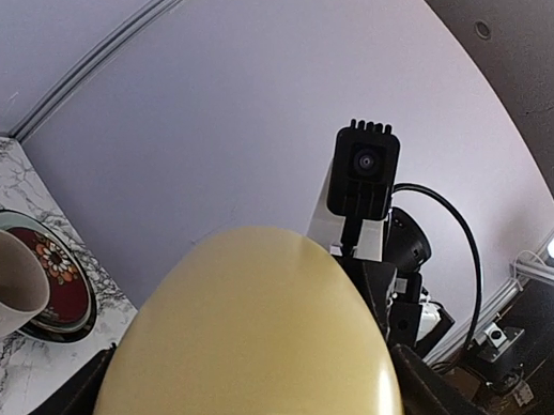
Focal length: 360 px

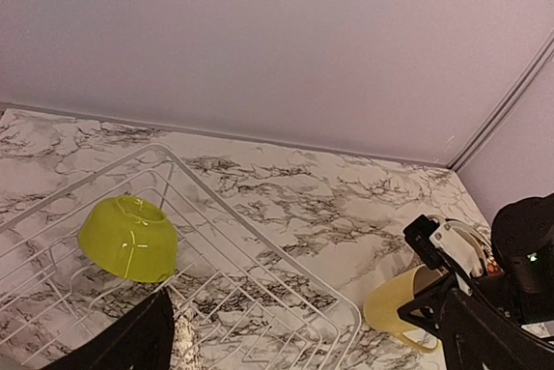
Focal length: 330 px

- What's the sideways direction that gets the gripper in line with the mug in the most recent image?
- Right.
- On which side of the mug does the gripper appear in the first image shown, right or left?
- Right.
